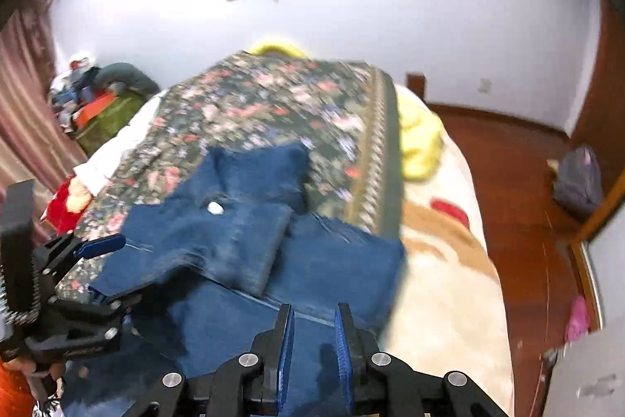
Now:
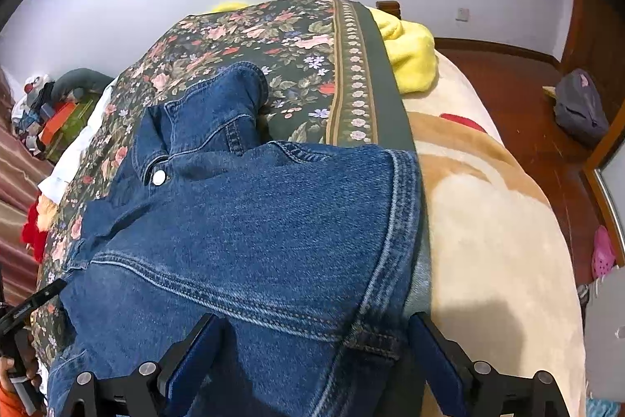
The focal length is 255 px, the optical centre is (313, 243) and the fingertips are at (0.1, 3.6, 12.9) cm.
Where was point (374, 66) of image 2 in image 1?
[389, 161]
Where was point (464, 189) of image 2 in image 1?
[424, 262]
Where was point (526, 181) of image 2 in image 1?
[481, 259]
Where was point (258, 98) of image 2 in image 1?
[304, 172]
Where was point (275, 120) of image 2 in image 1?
[313, 192]
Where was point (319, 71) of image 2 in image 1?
[348, 155]
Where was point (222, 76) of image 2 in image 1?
[280, 149]
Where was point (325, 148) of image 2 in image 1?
[349, 229]
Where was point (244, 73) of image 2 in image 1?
[298, 153]
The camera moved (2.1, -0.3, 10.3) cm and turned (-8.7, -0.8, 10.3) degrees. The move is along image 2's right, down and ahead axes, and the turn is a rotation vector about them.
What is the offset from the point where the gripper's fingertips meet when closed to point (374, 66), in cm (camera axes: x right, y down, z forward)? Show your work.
Match in image 1: (389, 161)
Lens distortion: too large to triangulate
Depth by eye ~ 22.2 cm
Right of the camera ~ 6.6 cm
Down from the camera ~ -19.3 cm
Offset = (right, down, depth) - fingertips = (6.6, -19.3, 22.2) - (0.1, 3.6, 12.9) = (6.5, -22.9, 9.3) cm
Between the fingers? no
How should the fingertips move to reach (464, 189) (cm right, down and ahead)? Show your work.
Match in image 1: (424, 262)
Lens distortion: too large to triangulate
Depth by eye ~ 13.4 cm
Right of the camera ~ 9.3 cm
Down from the camera ~ -3.3 cm
Offset = (right, down, depth) - fingertips = (9.3, -3.3, 13.4) - (0.1, 3.6, 12.9) = (9.2, -6.9, 0.5) cm
Between the fingers? no
